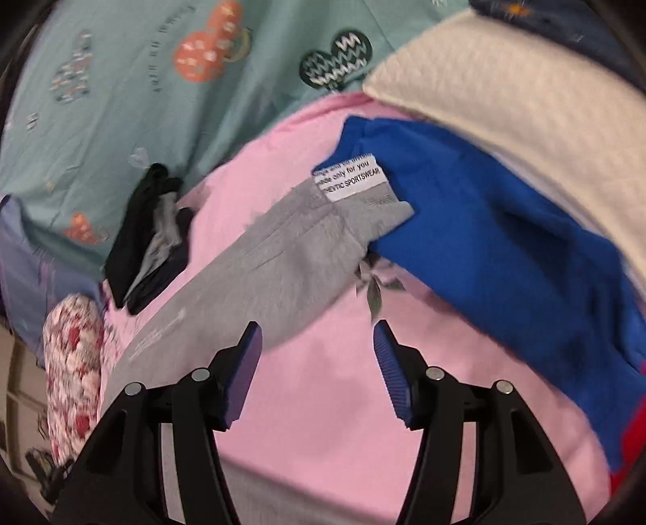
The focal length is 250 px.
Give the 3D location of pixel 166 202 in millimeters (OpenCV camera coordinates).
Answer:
(-276, -111, 376)

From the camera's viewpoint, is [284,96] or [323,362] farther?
[284,96]

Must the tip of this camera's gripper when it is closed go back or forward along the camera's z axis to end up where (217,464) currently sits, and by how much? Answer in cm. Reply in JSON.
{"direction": "back", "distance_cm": 8.8}

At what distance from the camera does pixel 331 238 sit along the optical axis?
0.226 m

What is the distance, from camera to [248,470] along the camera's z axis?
17.7cm

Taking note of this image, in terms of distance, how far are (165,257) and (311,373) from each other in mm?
335

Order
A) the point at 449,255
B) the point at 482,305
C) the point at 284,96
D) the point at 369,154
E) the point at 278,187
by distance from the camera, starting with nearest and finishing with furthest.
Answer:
the point at 482,305, the point at 449,255, the point at 369,154, the point at 278,187, the point at 284,96

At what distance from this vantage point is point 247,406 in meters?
0.217

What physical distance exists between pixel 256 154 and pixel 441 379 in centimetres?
43.3

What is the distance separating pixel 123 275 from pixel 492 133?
60.2 cm

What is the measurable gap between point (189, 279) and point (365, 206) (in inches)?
12.05

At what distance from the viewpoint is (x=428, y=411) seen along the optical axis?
6.0cm

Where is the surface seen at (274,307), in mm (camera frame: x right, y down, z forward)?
(-45, 44, 242)

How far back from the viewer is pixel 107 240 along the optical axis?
1.730 ft

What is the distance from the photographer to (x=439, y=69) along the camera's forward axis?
19.5cm

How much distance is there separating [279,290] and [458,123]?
0.258 m

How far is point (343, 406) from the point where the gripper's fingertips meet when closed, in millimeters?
95

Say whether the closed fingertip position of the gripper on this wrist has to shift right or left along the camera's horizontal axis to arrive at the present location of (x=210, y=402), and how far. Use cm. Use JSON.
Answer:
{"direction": "left", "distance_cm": 3.6}

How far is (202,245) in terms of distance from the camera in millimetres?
377

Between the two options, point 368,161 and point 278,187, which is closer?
point 368,161

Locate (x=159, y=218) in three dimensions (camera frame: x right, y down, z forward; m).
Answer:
(-0.275, -0.077, 0.356)

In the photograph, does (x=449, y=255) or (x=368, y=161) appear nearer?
(x=449, y=255)

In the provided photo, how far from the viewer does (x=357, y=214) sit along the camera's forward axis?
0.700 ft

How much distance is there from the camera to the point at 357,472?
0.141m

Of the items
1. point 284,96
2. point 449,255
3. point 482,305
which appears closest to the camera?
point 482,305

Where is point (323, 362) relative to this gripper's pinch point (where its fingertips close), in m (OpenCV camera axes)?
(0.002, 0.050, 0.075)

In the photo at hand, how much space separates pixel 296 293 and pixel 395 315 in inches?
3.73
